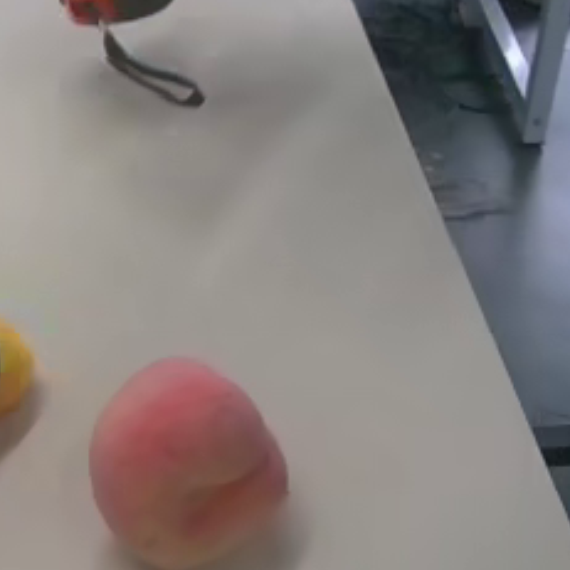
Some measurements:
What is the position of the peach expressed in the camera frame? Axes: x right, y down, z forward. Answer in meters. (-0.006, 0.044, 0.265)
